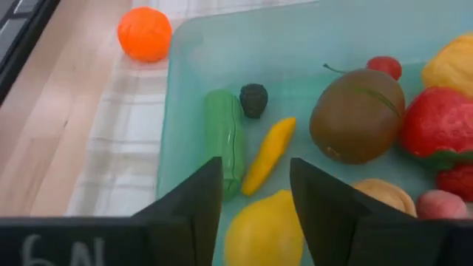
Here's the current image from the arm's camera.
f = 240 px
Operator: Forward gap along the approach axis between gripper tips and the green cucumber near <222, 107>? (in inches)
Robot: Approx. 3.0 in.
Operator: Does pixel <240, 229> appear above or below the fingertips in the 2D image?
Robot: Pixel <240, 229> appears below the fingertips in the 2D image.
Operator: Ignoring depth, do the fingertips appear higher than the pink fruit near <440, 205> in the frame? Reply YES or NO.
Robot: YES.
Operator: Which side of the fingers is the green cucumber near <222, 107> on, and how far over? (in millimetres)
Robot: 20 mm left or so.
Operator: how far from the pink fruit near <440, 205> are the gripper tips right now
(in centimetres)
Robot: About 11.3 cm straight-line.
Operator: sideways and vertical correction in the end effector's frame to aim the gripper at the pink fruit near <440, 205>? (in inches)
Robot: Move the gripper 4.2 in right and 1.2 in down.
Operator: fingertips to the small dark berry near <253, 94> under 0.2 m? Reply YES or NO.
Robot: YES
